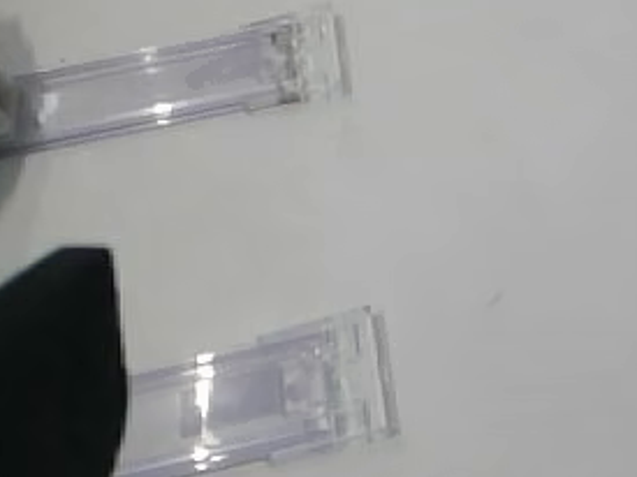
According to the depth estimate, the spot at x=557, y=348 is 33.7 centimetres from the camera.
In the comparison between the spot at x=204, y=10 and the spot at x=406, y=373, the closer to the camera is the spot at x=406, y=373.
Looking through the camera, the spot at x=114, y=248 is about 38.7 centimetres away.
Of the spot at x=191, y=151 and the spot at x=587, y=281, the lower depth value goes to the spot at x=587, y=281.
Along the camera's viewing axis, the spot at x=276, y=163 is 39.1 centimetres out.
